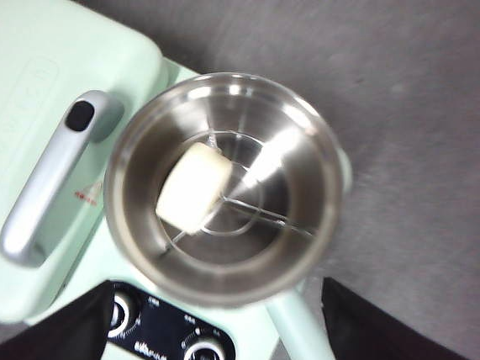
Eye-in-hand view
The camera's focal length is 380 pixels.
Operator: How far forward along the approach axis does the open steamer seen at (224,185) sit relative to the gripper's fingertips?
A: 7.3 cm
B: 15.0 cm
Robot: B
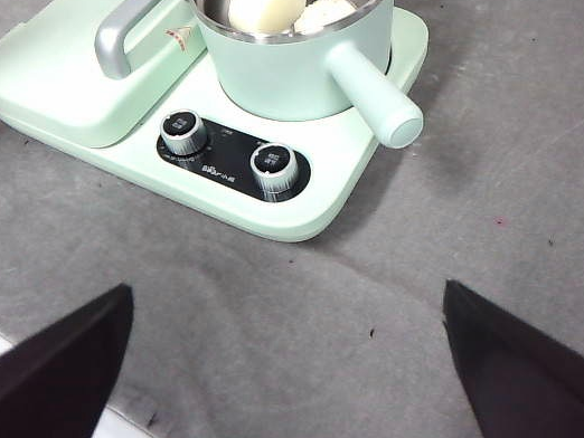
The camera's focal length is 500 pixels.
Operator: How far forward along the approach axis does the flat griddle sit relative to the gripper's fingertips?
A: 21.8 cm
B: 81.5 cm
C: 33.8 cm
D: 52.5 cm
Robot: C
